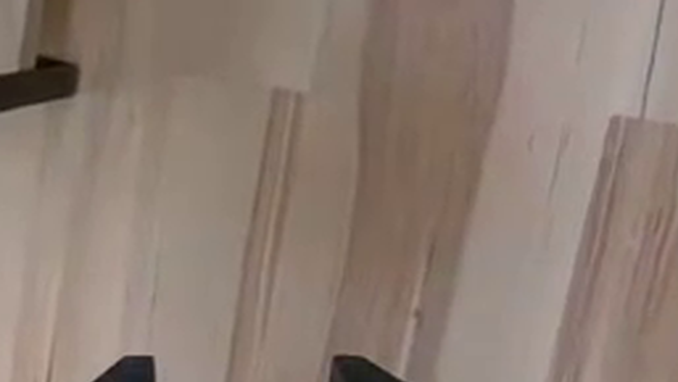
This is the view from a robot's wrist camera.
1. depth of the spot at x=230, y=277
around 0.282 m
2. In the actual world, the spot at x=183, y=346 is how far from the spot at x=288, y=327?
around 0.037 m
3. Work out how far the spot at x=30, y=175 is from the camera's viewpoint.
around 0.285 m
